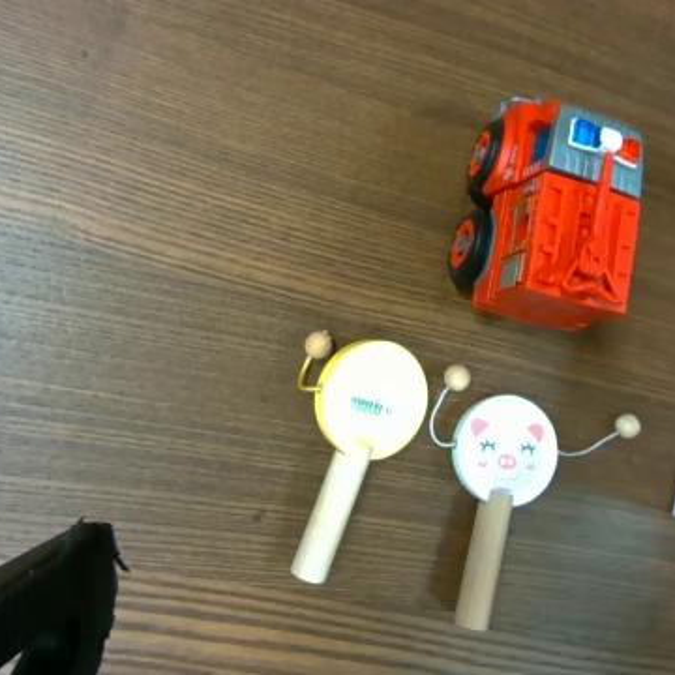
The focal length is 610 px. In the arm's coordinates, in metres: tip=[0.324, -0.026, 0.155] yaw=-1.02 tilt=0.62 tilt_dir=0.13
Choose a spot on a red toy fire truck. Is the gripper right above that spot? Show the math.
Red toy fire truck: pixel (542, 254)
Where the gripper would land: (296, 457)
Error right in the image ≈ 0.081 m
Error up in the image ≈ 0.079 m
Image right, in the arm's axes = (cos(yaw), sin(yaw)) = (cos(-1.02), sin(-1.02)) = (0.523, -0.852)
Image up, in the arm's axes = (-sin(yaw), cos(yaw)) = (0.852, 0.523)
Move = error right × image right + error up × image up = 0.081 × (0.523, -0.852) + 0.079 × (0.852, 0.523) = (0.110, -0.028) m
Target = tip + move = (0.324, -0.026) + (0.110, -0.028) = (0.434, -0.054) m
Distance to move = √(0.110² + (-0.028)²) = 0.114 m
Lined up (within 0.02 m)? 0.114 ≥ 0.02, so no
